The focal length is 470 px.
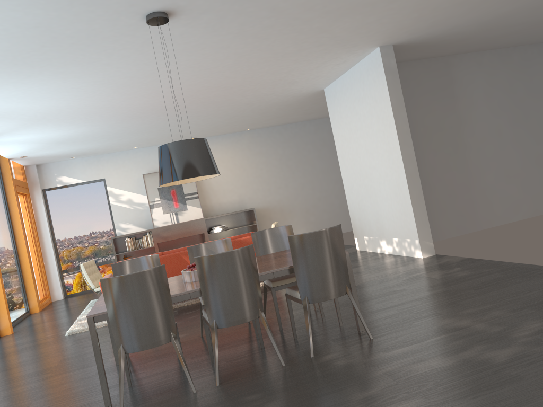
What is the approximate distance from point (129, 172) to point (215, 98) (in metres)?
4.35

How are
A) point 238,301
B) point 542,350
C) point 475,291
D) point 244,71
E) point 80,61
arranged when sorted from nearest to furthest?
point 542,350 < point 238,301 < point 475,291 < point 80,61 < point 244,71

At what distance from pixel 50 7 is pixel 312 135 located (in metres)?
9.30

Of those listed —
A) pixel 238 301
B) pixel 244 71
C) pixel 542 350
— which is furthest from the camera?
pixel 244 71

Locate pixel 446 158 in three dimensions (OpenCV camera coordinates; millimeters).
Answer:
(3065, -712, 8224)

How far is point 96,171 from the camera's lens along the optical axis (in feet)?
36.8

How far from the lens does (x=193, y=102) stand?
792 cm

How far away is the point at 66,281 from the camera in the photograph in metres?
11.0

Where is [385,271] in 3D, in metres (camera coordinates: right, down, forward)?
(1.57, 0.99, 6.47)

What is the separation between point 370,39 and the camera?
6.41m

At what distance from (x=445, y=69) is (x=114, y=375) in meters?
7.19

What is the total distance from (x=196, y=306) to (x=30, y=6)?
4365 mm

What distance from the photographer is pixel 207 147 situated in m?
4.24

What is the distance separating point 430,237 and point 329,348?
364cm

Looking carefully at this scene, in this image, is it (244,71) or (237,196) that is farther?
(237,196)

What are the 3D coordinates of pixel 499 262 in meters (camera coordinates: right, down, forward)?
(2.72, 0.75, 5.62)

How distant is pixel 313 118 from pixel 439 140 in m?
4.67

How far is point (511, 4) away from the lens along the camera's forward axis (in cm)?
614

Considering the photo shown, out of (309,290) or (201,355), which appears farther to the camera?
(201,355)

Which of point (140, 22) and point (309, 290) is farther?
point (140, 22)

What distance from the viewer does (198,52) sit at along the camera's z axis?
218 inches

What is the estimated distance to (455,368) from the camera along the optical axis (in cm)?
298

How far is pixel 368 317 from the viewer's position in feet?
14.6
